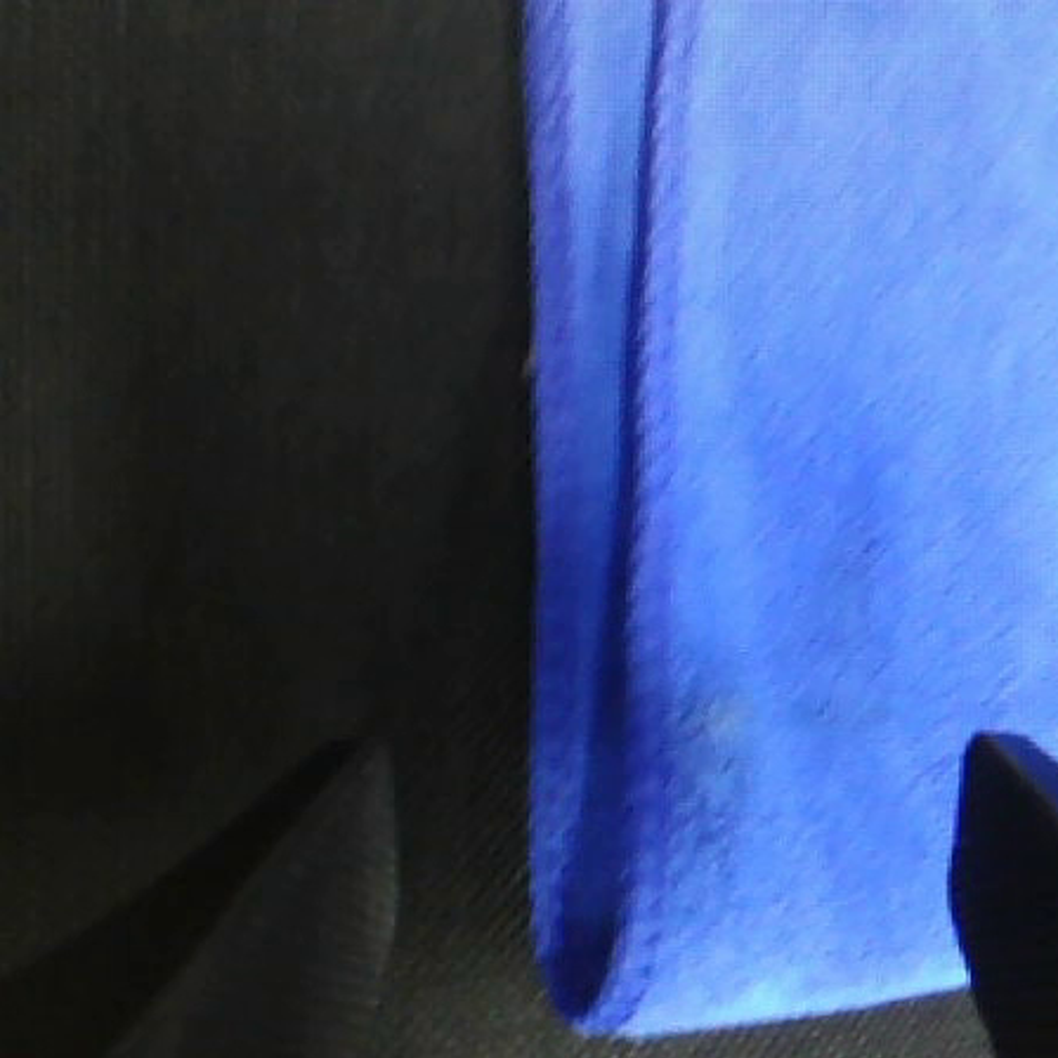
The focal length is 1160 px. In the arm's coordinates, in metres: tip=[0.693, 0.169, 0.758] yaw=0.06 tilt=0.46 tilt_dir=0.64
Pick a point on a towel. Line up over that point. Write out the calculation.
Towel: at (985, 341)
Spot straight below the gripper: (604, 760)
Error right in the image ≈ 0.057 m
Error up in the image ≈ 0.052 m
Image right, in the arm's axes = (cos(yaw), sin(yaw)) = (cos(0.06), sin(0.06)) = (0.998, 0.060)
Image up, in the arm's axes = (-sin(yaw), cos(yaw)) = (-0.060, 0.998)
Move = error right × image right + error up × image up = 0.057 × (0.998, 0.060) + 0.052 × (-0.060, 0.998) = (0.054, 0.055) m
Goal = tip + move = (0.693, 0.169) + (0.054, 0.055) = (0.747, 0.224) m
Length of the move = √(0.054² + 0.055²) = 0.077 m
Lined up before the move (within 0.02 m)? 0.077 ≥ 0.02, so no
